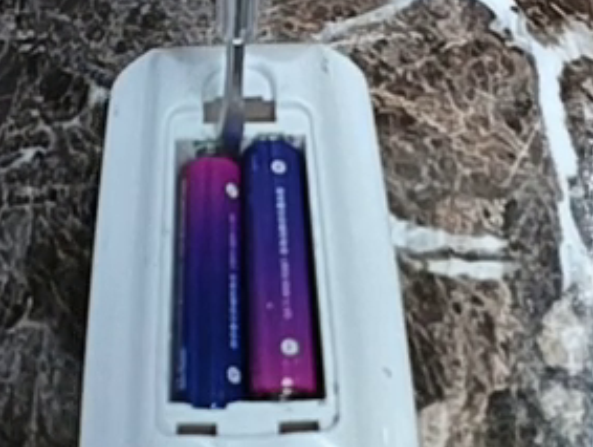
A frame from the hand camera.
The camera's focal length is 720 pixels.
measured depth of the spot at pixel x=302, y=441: 9.0 cm.
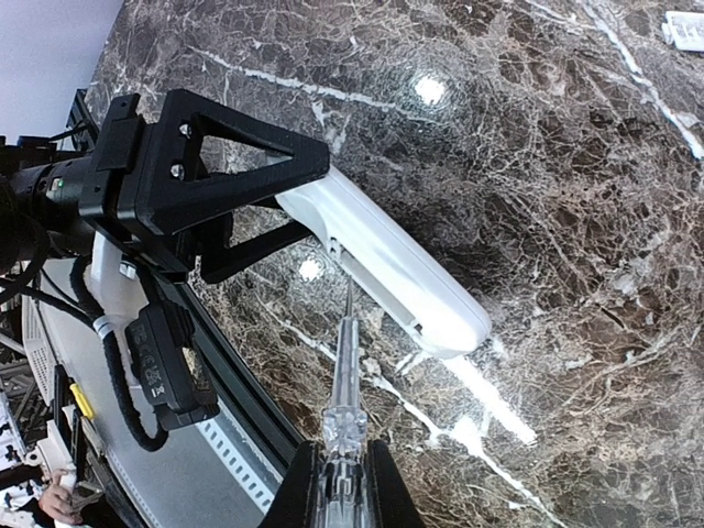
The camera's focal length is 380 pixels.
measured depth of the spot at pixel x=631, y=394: 15.8 cm.
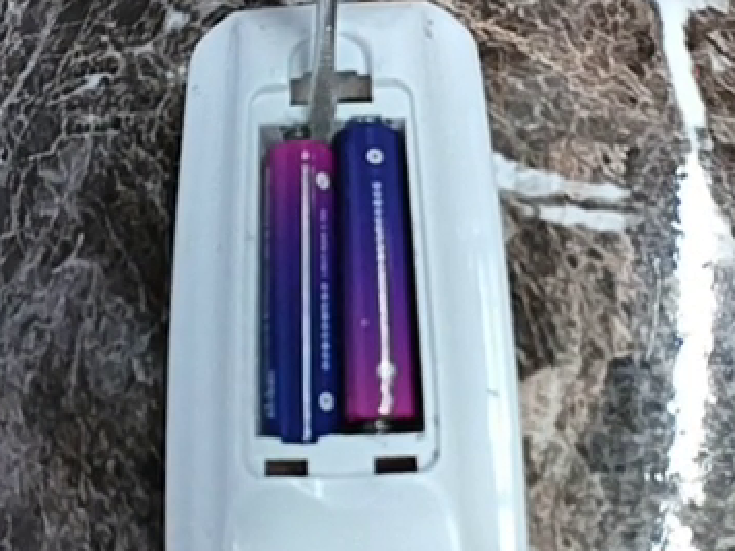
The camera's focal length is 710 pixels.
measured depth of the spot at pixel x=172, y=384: 9.7 cm.
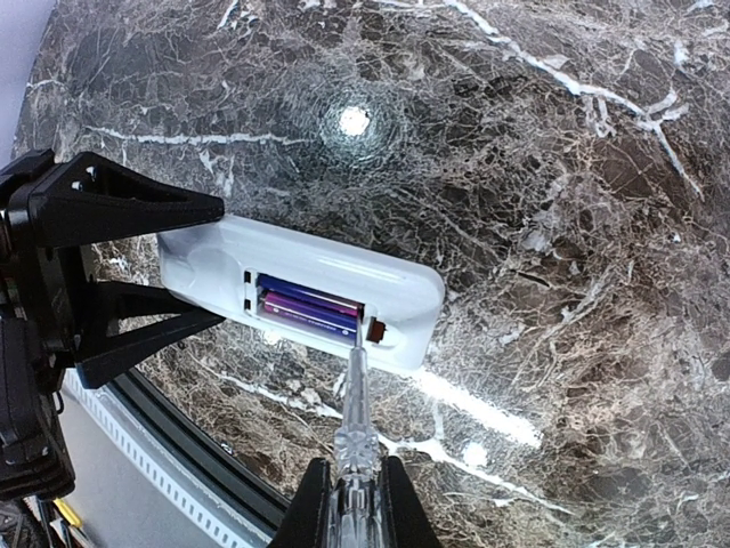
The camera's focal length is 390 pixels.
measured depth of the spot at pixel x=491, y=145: 18.4 cm.
